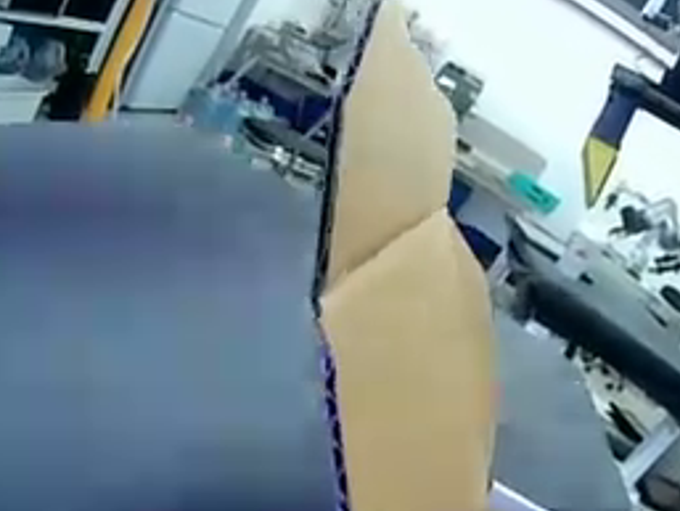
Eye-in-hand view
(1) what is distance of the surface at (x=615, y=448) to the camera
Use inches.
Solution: 71.6 inches
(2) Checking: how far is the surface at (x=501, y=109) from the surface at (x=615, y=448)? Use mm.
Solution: 3425 millimeters
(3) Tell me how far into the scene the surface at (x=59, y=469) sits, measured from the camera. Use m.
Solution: 0.187 meters
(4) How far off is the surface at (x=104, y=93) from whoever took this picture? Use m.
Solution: 1.014 meters
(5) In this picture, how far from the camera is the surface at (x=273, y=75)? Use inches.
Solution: 179.5 inches
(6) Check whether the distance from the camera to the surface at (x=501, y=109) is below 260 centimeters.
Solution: no
